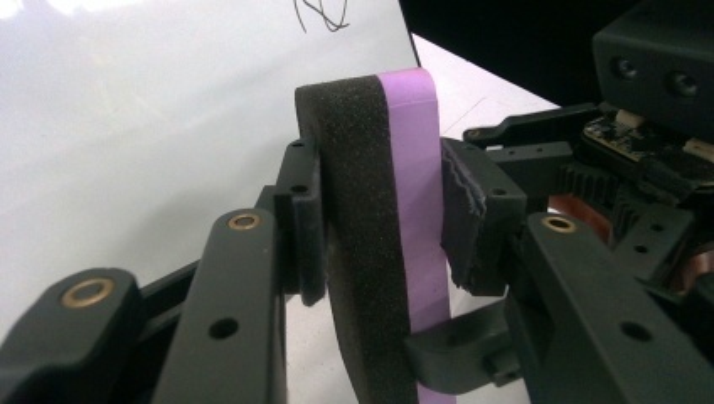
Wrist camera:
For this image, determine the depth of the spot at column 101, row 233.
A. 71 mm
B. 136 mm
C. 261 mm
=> B
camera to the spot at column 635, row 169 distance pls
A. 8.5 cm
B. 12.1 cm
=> B
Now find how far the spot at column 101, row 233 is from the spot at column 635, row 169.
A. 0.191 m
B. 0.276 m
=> A
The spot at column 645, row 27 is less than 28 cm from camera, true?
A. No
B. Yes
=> B
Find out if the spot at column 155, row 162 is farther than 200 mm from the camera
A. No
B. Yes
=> A
